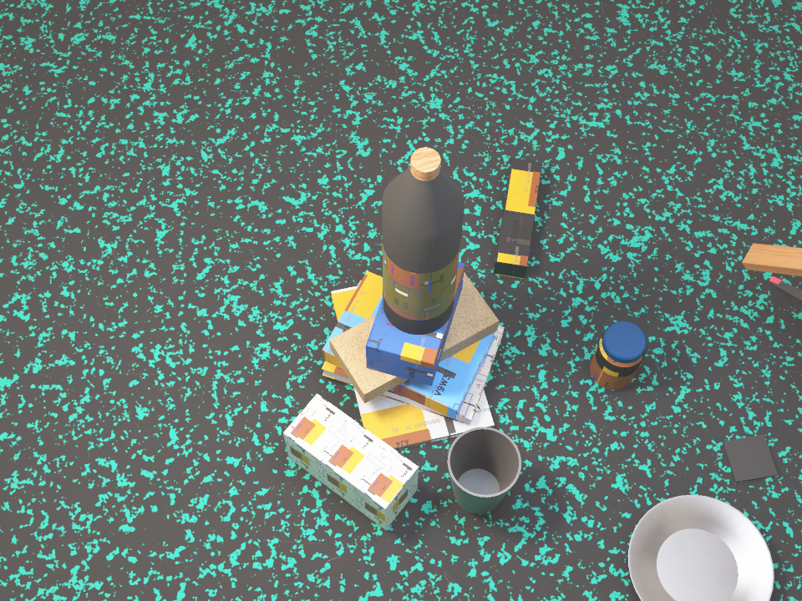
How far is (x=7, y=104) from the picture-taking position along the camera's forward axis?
172.4cm

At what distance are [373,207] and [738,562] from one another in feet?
2.31

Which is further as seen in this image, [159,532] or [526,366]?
[526,366]

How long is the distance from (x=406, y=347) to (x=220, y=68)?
2.156ft

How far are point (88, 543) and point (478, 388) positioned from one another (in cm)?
53.9

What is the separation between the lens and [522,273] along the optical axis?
1577 mm

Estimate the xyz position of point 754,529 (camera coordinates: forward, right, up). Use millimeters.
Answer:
(1402, 447, -290)

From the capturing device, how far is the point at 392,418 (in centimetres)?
147.6

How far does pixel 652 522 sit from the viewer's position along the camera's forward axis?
4.625 feet

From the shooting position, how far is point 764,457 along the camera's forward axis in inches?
57.63

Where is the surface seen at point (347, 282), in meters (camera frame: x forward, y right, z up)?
(1.585, -0.077, 0.026)

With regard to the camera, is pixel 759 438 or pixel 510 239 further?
pixel 510 239

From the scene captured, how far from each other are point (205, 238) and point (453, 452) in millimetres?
513

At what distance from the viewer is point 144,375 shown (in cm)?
151.5

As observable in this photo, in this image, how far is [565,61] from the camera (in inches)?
69.93

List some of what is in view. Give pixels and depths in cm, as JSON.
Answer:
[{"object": "box", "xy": [351, 461], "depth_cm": 136.3}, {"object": "bottle", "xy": [421, 244], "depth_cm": 117.2}]

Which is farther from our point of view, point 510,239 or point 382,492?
point 510,239

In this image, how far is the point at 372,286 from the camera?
1508 millimetres
